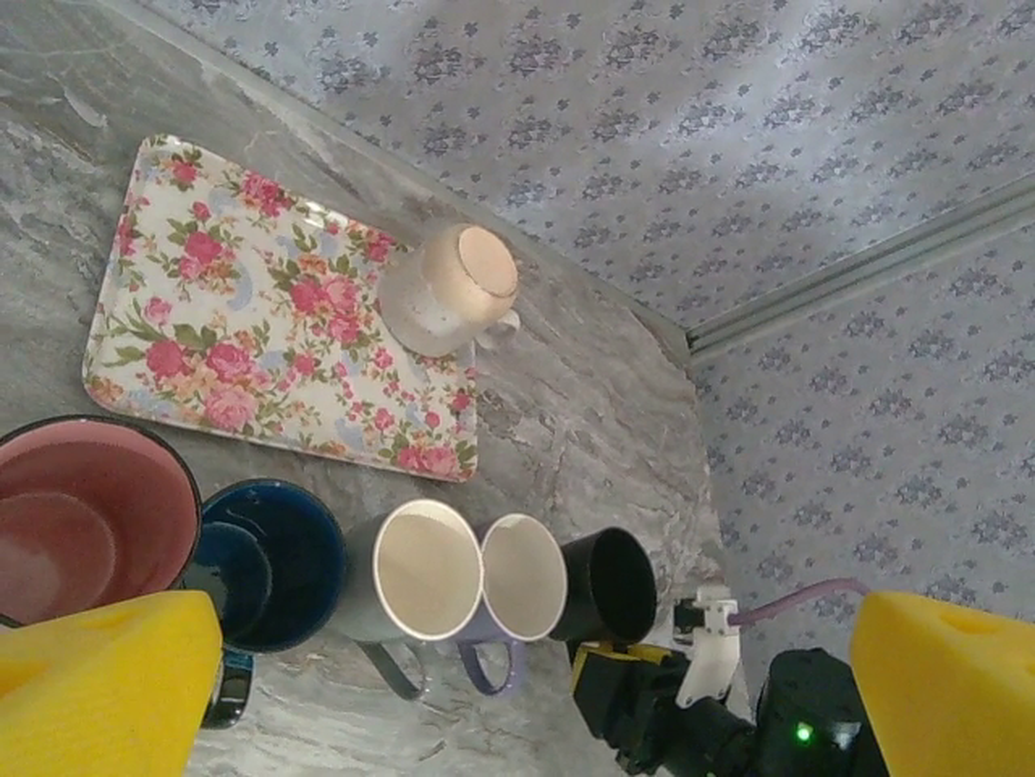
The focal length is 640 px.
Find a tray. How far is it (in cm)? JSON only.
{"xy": [238, 327], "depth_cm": 44.9}
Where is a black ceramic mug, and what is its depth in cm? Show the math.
Position in the image: (612, 590)
Endpoints: (602, 639), (605, 529)
Size in the image = √((605 − 602)² + (639 − 529)²) = 110 px
Physical size ≈ 8.7 cm
Distance from the camera = focal length × physical size / size in the image = 640 × 8.7 / 110 = 50.6 cm
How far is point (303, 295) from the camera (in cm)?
49.6
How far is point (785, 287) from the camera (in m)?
0.91
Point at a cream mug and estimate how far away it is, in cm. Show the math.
Position in the image: (447, 292)
Endpoints: (379, 302), (516, 279)
Size in the image = √((516 − 379)² + (302 − 279)²) = 139 px
Physical size ≈ 11.8 cm
Distance from the camera = focal length × physical size / size in the image = 640 × 11.8 / 139 = 54.3 cm
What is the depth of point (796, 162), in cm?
69.7
